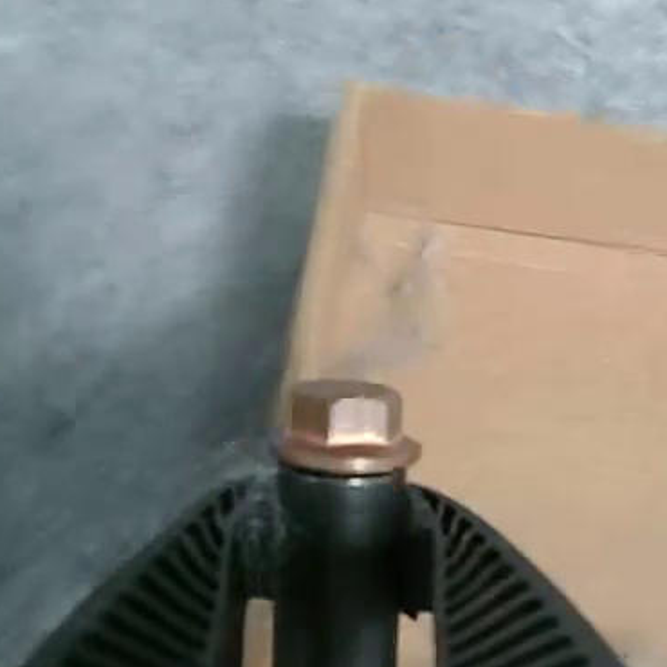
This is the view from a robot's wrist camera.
the cardboard box @ column 655, row 341 depth from viewpoint: 25cm
the copper bolt @ column 347, row 429 depth value: 11cm
